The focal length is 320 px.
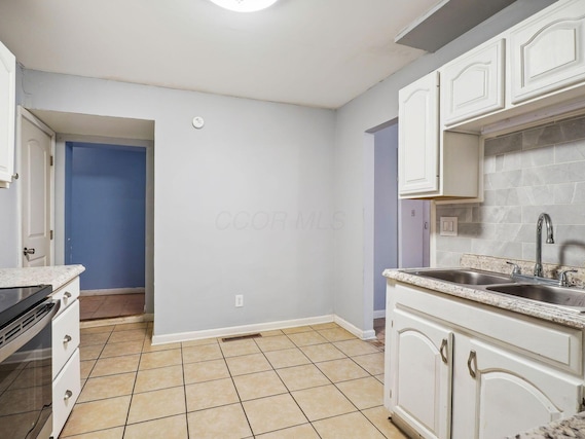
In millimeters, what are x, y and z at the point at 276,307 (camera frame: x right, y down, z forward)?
(-176, 923, 3294)

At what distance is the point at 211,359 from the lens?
258 cm

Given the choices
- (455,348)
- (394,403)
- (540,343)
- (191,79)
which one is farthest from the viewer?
(191,79)

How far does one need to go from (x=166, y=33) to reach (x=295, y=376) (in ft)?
8.31

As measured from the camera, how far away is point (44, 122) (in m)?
2.90

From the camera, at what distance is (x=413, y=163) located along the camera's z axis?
6.64 feet

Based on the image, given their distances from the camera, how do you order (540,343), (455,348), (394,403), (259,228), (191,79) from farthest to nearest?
(259,228)
(191,79)
(394,403)
(455,348)
(540,343)

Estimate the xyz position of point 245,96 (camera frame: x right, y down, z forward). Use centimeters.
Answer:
(-47, -121, 309)

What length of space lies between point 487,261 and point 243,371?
6.00 ft

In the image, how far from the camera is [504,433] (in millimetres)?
1198

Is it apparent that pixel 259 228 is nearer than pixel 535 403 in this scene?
No

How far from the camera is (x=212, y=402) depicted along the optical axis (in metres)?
1.97

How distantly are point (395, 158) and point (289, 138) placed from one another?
1298 millimetres

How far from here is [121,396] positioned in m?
2.00

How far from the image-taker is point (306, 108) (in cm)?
340

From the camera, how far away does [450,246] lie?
2.13 metres

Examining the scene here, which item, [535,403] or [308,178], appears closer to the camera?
[535,403]

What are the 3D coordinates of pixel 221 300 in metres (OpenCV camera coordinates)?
(-0.70, 0.80, 3.08)

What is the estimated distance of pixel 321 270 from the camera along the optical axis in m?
3.48

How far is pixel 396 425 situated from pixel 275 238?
193cm

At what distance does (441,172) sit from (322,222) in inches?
68.5

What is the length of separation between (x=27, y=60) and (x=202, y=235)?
1.92 m
